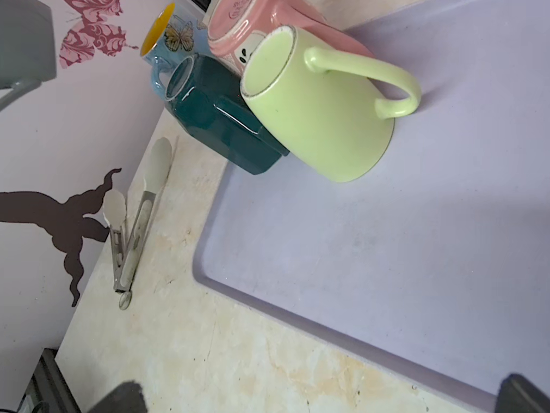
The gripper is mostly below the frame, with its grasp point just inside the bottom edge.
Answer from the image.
Query: Give me the side offset to the tray at (x=470, y=266), measured from the fingertips. Report lengths in mm.
Result: right by 87
Query: Looking at the image, is the pink mug at (x=264, y=3) situated on the gripper's left or right?
Result: left
Query: Is it a move to the right to line the TCP up with the dark green mug at (x=205, y=105)?
Result: nope
Query: how far ahead of the gripper tips is the tray at (x=470, y=266) along its axis
Report lengths in mm.
Result: 113
Query: In the direction the gripper is pointing, how far off is the dark green mug at (x=205, y=105) (mm)?
Result: 265
Query: up or down in the cam view to aim at the pink mug at (x=264, y=3)
Result: up
